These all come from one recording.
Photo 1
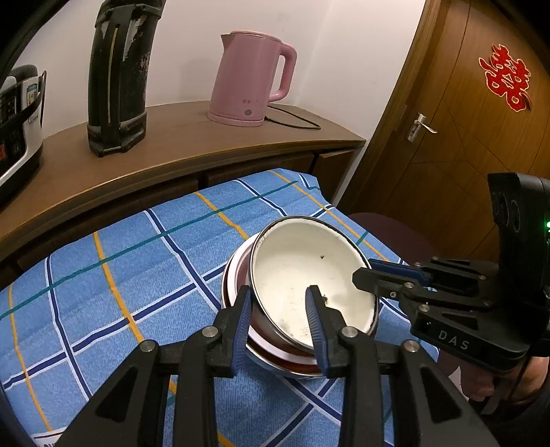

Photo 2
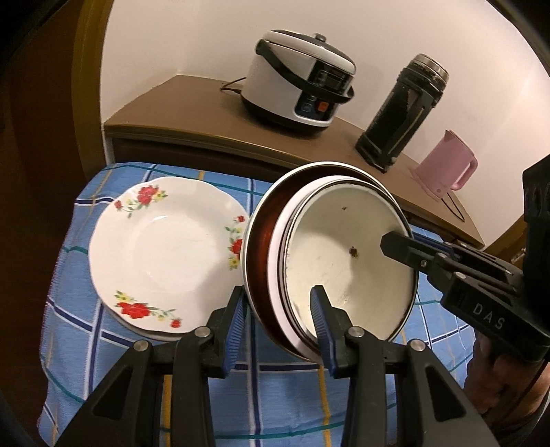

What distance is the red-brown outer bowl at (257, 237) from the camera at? 0.103 m
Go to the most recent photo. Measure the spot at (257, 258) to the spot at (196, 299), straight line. 0.122 m
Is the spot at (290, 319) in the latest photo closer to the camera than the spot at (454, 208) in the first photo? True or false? true
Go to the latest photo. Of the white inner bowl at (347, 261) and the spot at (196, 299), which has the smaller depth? the white inner bowl at (347, 261)
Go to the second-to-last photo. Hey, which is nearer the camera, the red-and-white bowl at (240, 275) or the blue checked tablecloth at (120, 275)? the red-and-white bowl
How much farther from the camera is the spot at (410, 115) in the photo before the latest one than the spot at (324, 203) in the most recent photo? 0.557 m
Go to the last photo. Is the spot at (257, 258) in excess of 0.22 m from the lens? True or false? false
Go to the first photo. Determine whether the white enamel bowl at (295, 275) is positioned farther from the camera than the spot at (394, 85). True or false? false
